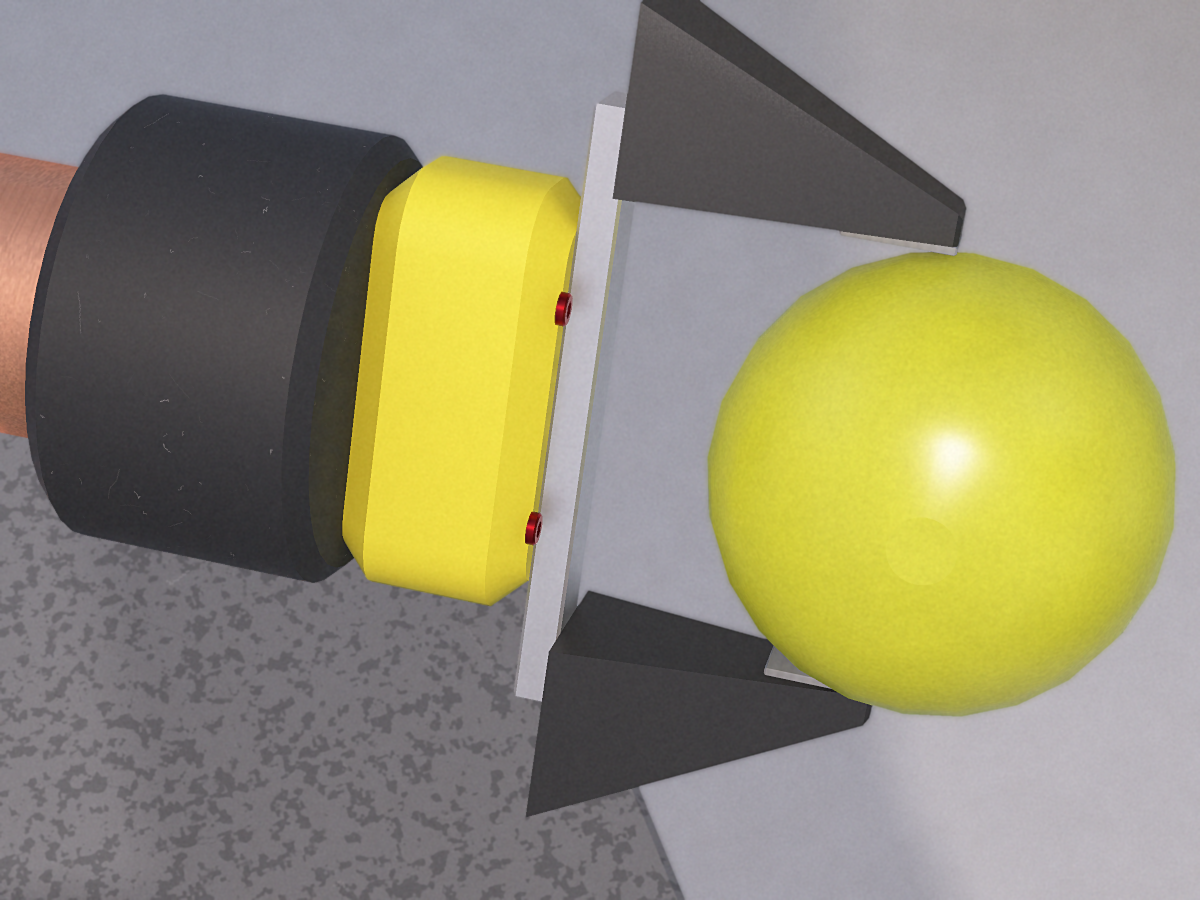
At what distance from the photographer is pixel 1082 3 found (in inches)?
73.79

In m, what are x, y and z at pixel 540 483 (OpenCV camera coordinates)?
(-0.009, 0.005, 0.362)

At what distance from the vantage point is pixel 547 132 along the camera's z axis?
179.3 cm

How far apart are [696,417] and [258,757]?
3.838 ft

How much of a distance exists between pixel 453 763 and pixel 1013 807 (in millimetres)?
1053

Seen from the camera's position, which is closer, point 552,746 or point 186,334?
point 186,334

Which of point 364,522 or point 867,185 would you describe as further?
point 364,522

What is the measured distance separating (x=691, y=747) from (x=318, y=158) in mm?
104

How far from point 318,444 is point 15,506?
20.1 cm

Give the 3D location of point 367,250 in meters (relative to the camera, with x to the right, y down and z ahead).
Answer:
(-0.034, -0.029, 0.352)

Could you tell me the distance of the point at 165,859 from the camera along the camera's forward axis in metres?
0.482

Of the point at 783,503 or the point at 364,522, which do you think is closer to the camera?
the point at 783,503

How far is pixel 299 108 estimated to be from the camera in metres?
1.802

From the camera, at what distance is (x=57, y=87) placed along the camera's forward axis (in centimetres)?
180.9

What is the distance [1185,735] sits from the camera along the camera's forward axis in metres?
1.525

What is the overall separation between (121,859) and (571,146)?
1.341 meters

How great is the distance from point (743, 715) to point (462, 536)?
0.165 feet

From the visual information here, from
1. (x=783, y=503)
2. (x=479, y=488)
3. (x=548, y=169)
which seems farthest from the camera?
(x=548, y=169)

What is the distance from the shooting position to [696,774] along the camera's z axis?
1505mm

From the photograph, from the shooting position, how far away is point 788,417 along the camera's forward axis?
0.330 meters

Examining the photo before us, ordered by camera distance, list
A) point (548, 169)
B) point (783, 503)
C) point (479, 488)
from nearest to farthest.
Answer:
1. point (783, 503)
2. point (479, 488)
3. point (548, 169)

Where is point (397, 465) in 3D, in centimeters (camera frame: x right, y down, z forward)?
(-3.0, 0.2, 35.7)

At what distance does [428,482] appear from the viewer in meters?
0.357
